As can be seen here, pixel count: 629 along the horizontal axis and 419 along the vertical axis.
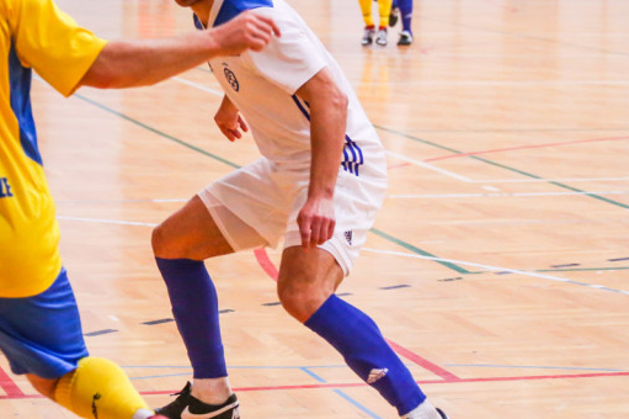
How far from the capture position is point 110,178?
8.20 m

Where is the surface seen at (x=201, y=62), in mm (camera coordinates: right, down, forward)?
(-242, -315, 3177)

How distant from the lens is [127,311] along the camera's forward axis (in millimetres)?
5547

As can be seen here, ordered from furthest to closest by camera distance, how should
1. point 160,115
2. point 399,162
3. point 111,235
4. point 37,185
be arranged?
point 160,115
point 399,162
point 111,235
point 37,185

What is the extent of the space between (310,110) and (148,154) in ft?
16.9

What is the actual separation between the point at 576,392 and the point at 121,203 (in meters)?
3.39

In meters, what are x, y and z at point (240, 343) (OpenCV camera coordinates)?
(-0.26, 0.46, 5.19)

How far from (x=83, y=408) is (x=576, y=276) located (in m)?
3.29

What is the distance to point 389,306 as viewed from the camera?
566 centimetres

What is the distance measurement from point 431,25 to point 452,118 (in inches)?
282

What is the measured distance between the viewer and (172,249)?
14.3 ft

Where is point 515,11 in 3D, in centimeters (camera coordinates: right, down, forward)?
(261, -257, 1946)

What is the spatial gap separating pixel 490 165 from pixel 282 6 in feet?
15.5

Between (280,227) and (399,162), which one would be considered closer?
(280,227)

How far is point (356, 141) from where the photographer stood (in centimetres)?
424

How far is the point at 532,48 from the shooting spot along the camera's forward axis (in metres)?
15.3

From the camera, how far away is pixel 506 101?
37.6 ft

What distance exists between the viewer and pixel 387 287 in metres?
5.96

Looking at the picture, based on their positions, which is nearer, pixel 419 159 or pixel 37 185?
pixel 37 185

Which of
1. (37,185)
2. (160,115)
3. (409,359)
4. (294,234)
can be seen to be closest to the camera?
(37,185)

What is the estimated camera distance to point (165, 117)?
10576 mm

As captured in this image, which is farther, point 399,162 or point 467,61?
point 467,61

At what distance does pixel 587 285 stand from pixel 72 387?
125 inches
